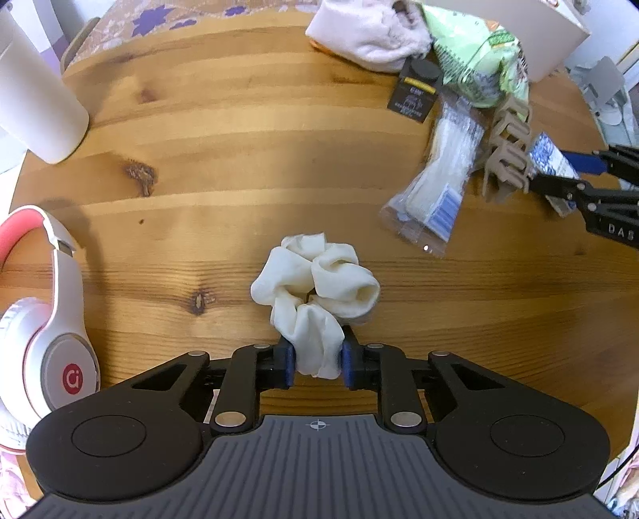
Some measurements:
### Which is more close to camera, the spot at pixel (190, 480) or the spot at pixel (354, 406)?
The spot at pixel (190, 480).

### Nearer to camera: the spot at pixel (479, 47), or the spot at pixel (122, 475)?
The spot at pixel (122, 475).

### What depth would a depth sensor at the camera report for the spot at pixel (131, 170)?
About 19.1 centimetres.

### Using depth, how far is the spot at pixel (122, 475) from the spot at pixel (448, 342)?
About 19.1 centimetres.

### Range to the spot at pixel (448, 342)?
About 18.3 centimetres.

